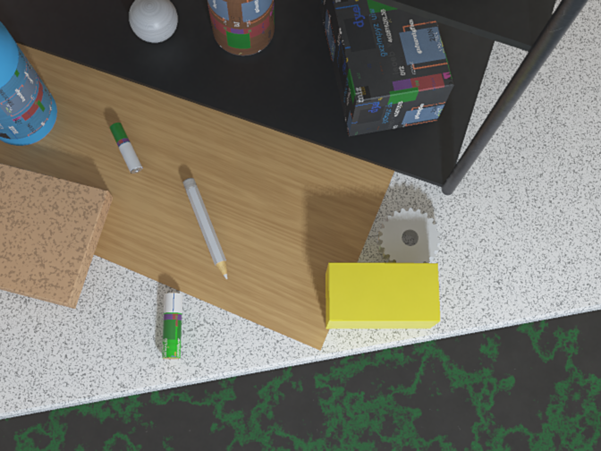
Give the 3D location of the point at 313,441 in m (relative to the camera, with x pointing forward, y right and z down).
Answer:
(1.414, 0.024, 0.394)

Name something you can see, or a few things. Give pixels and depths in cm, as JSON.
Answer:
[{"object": "box", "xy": [10, 228], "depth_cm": 60.7}, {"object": "ball", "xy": [153, 20], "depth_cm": 63.3}, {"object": "pencil", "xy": [206, 225], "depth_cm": 62.3}]

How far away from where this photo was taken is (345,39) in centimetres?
59.3

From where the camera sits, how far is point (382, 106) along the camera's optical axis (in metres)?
0.60

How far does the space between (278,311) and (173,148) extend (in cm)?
16.3

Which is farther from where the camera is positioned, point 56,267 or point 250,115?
point 250,115

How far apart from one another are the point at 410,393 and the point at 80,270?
0.96m

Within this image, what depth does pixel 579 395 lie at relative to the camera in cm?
144.6

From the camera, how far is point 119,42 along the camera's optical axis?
66.7 cm

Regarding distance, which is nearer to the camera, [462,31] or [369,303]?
[369,303]

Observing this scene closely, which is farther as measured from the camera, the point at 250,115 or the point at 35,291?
the point at 250,115

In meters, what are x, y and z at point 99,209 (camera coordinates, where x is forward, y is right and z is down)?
(0.612, -0.158, -0.012)

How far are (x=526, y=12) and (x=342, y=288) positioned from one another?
245 mm

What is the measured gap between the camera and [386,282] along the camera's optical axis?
57.7 centimetres

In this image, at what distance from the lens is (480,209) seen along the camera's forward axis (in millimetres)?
642

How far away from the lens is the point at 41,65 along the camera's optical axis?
0.67 metres

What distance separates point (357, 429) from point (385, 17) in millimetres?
982

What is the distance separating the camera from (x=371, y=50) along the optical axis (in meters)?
0.59
